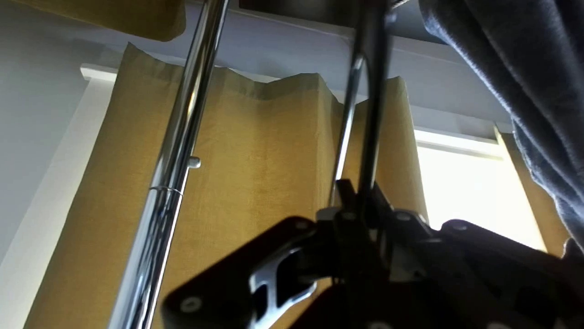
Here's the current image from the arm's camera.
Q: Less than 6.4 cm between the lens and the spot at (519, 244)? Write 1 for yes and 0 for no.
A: 0
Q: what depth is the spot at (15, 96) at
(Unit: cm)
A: Estimated at 103.2 cm.
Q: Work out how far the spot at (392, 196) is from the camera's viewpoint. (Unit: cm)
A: Estimated at 94.6 cm.
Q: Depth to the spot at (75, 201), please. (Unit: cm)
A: Looks like 77.6 cm.
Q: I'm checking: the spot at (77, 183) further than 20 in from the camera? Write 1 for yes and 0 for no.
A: 1
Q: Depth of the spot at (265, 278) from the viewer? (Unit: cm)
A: Approximately 9.8 cm.
